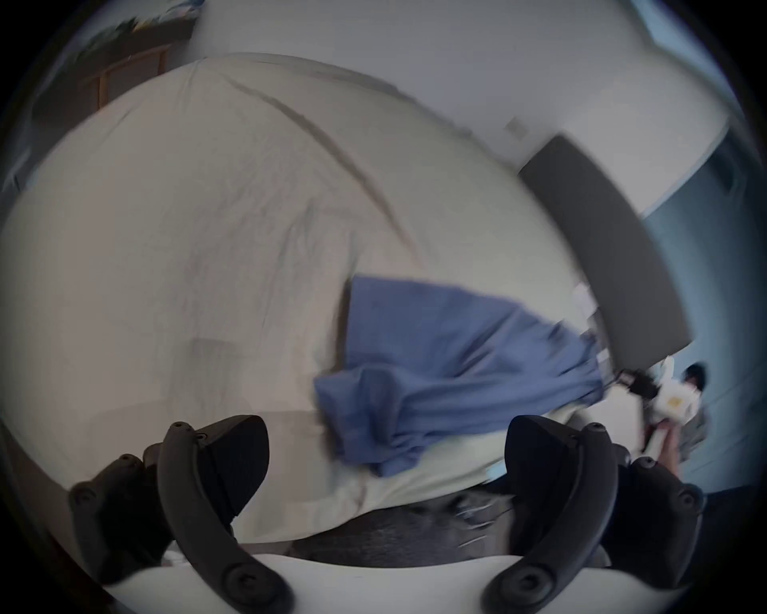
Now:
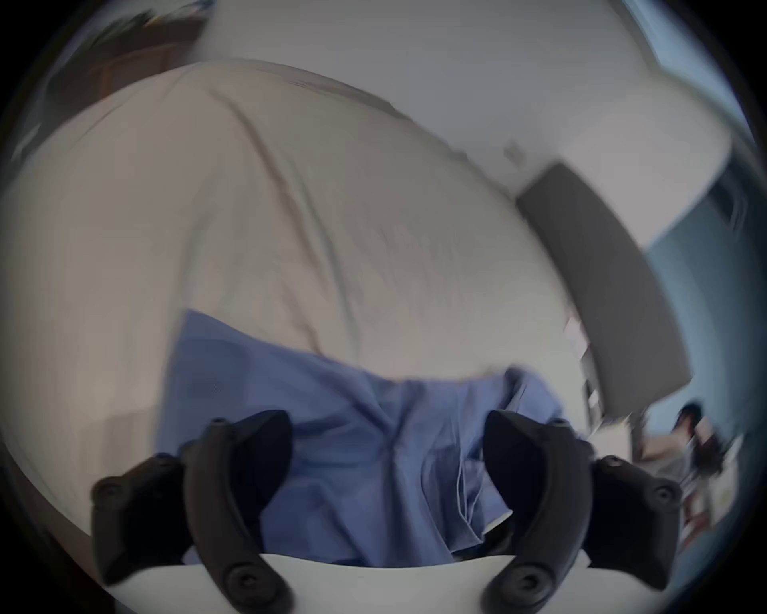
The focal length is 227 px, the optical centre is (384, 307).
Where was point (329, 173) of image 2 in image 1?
[378, 165]
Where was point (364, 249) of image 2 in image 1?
[423, 228]
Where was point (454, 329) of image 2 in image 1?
[490, 287]
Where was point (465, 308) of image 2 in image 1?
[495, 271]
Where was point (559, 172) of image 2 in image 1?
[558, 143]
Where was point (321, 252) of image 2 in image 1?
[397, 232]
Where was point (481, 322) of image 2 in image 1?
[508, 282]
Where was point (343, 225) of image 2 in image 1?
[404, 210]
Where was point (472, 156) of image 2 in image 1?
[475, 132]
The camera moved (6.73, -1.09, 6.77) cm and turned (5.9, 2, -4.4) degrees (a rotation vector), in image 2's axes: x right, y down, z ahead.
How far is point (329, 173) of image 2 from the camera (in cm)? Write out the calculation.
Same point in image 1: (378, 165)
Lens distortion: too large to triangulate
Depth by eye ≈ 25.9 cm
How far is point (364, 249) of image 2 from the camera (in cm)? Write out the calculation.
Same point in image 1: (423, 228)
Lens distortion: small
Without the rotation = (423, 228) rotated by (-5.9, -2, 4.4) degrees = (419, 257)
Disparity in x = 419 − 364 = 55 px
Pixels from centre = 419 − 384 = 35 px
Depth = (focal length × move right − pixels from centre × move ahead) ÷ disparity = (227 × 6.73 − 35 × 6.77) ÷ 55 = (1527.71 − 236.95) ÷ 55 = 1290.76 ÷ 55 = 23.5 cm
